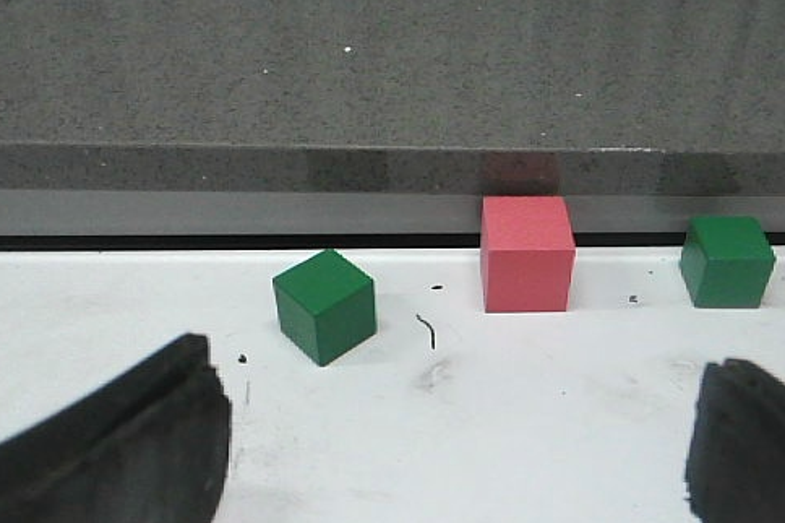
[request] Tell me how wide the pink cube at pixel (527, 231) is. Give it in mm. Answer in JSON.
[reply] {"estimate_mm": 65}
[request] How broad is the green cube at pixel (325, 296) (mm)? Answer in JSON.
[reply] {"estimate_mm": 70}
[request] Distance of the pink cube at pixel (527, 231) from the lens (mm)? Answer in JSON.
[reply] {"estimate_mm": 552}
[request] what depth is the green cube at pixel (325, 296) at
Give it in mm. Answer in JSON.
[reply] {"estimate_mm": 510}
